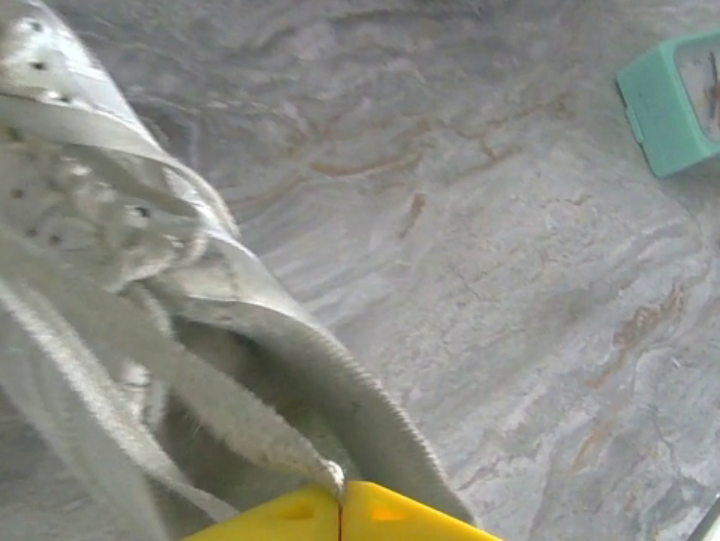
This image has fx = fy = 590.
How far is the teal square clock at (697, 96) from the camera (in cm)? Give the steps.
True size ≈ 6.0 cm
Endpoints: (674, 37), (719, 153)
Size in pixels = √((719 − 674)² + (153 − 37)²) = 124 px
Distance = focal length × true size ÷ size in pixels = 590 × 6.0 ÷ 124 = 28.5 cm
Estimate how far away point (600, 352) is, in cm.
27.6
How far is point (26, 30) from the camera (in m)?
0.168
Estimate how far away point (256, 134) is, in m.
0.255
